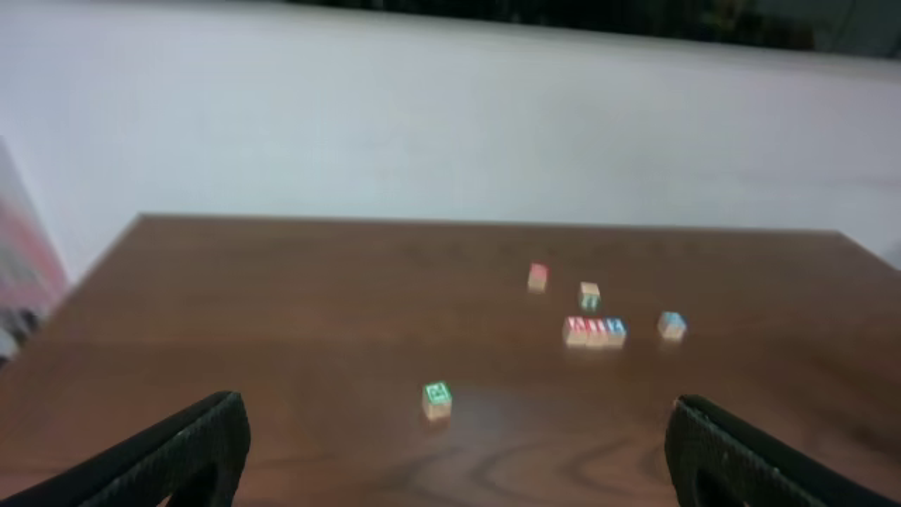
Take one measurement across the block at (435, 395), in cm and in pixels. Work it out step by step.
Physical span ≈ 4.4 cm
Endpoints: (432, 383), (441, 417)
Apparent span = √((441 - 432)² + (417 - 383)²) = 35 px
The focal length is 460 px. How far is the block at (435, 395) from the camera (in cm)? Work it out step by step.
Depth = focal length · physical span / apparent span = 460 · 4.4 / 35 = 57.8 cm
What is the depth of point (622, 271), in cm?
87.9
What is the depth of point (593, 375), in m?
0.66
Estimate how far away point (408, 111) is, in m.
0.89
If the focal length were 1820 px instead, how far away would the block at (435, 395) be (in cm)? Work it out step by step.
Depth = focal length · physical span / apparent span = 1820 · 4.4 / 35 = 228.8 cm
